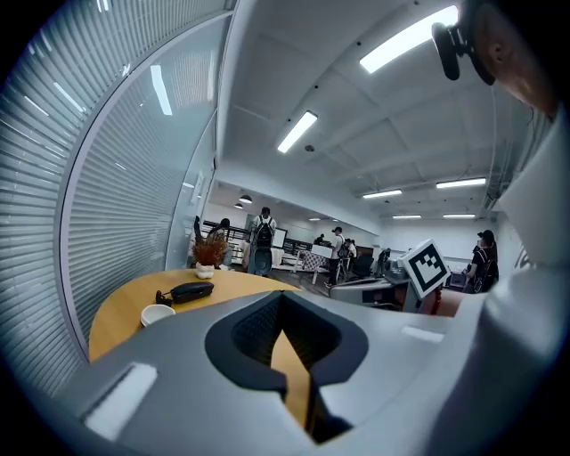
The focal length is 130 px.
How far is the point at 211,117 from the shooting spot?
3.831ft

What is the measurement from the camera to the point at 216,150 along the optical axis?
7.102 ft

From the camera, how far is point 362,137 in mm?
2538

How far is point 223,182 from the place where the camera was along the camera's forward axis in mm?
3160

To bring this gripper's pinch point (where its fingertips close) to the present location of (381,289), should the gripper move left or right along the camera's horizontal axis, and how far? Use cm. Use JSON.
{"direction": "right", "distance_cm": 13.8}

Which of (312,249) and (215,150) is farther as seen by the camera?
(312,249)

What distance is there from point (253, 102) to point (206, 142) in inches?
68.73

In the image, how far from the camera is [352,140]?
271.0cm

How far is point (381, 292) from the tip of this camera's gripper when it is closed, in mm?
155

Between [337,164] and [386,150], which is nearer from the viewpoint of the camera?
[386,150]

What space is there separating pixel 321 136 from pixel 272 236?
8.814 feet

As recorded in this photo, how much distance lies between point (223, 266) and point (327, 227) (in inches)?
164.49

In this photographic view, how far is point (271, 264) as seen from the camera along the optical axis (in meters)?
2.246

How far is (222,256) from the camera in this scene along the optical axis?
72.0 centimetres

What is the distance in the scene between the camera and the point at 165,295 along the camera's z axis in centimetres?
40.1

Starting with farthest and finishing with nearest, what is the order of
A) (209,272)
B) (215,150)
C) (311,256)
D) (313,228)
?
(313,228) > (311,256) > (215,150) > (209,272)

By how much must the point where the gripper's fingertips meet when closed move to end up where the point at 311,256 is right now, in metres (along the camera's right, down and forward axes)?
(0.759, 0.743, 3.403)

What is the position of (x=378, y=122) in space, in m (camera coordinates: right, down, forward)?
(1.967, -2.149, 2.010)

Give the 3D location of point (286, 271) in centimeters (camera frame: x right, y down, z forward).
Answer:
(10.9, 133.3, 387.6)

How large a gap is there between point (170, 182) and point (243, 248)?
2.077 m

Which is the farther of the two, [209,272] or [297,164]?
[297,164]

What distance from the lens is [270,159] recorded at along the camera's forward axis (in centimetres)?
358.6

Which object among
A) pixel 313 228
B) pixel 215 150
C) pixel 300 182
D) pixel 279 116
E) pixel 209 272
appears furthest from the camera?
pixel 313 228

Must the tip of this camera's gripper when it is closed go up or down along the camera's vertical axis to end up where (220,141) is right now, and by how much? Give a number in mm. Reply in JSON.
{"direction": "up", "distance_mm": 1652}

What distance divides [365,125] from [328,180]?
2.286m

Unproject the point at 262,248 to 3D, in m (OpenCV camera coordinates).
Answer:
(-0.335, 0.372, 2.179)

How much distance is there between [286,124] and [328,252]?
3.285 m
